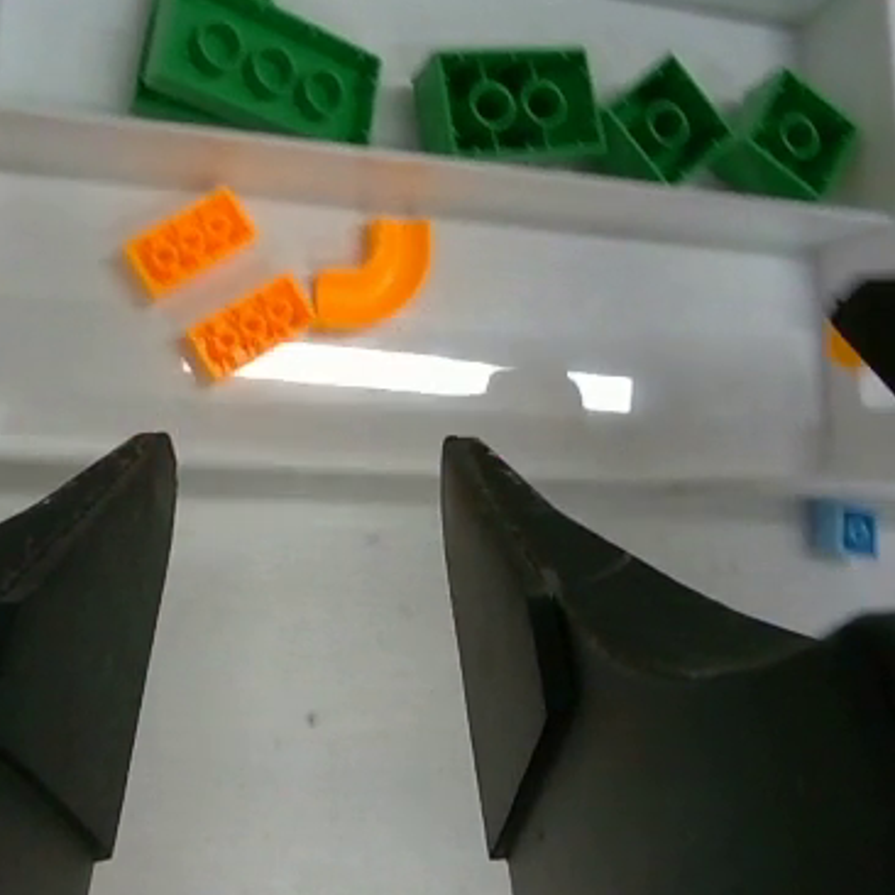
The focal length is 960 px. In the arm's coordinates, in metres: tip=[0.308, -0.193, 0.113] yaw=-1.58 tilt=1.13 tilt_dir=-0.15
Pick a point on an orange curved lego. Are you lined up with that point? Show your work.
Orange curved lego: pixel (355, 299)
Spot straight below the gripper: (220, 499)
Gap right in the image ~ 0.033 m
Gap up in the image ~ 0.052 m
Image right, in the arm's axes = (cos(yaw), sin(yaw)) = (cos(-1.58), sin(-1.58)) = (-0.009, -1.000)
Image up, in the arm's axes = (-sin(yaw), cos(yaw)) = (1.000, -0.009)
Move = gap right * image right + gap up * image up = 0.033 * (-0.009, -1.000) + 0.052 * (1.000, -0.009) = (0.052, -0.033) m
Target = tip + move = (0.308, -0.193) + (0.052, -0.033) = (0.360, -0.226) m
Distance to move = sqrt(0.052**2 + (-0.033)**2) = 0.062 m
Lined up (within 0.02 m)? 0.062 >= 0.02, so no
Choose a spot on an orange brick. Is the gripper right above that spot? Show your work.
Orange brick: pixel (272, 314)
Spot straight below the gripper: (220, 499)
Gap right in the image ~ 0.011 m
Gap up in the image ~ 0.047 m
Image right, in the arm's axes = (cos(yaw), sin(yaw)) = (cos(-1.58), sin(-1.58)) = (-0.009, -1.000)
Image up, in the arm's axes = (-sin(yaw), cos(yaw)) = (1.000, -0.009)
Move = gap right * image right + gap up * image up = 0.011 * (-0.009, -1.000) + 0.047 * (1.000, -0.009) = (0.047, -0.011) m
Target = tip + move = (0.308, -0.193) + (0.047, -0.011) = (0.355, -0.204) m
Distance to move = sqrt(0.047**2 + (-0.011)**2) = 0.048 m
Lined up (within 0.02 m)? 0.048 >= 0.02, so no
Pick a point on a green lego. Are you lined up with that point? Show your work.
Green lego: pixel (788, 152)
Spot straight below the gripper: (220, 499)
Gap right in the image ~ 0.164 m
Gap up in the image ~ 0.104 m
Image right, in the arm's axes = (cos(yaw), sin(yaw)) = (cos(-1.58), sin(-1.58)) = (-0.009, -1.000)
Image up, in the arm's axes = (-sin(yaw), cos(yaw)) = (1.000, -0.009)
Move = gap right * image right + gap up * image up = 0.164 * (-0.009, -1.000) + 0.104 * (1.000, -0.009) = (0.103, -0.165) m
Target = tip + move = (0.308, -0.193) + (0.103, -0.165) = (0.411, -0.358) m
Distance to move = sqrt(0.103**2 + (-0.165)**2) = 0.195 m
Lined up (within 0.02 m)? 0.195 >= 0.02, so no
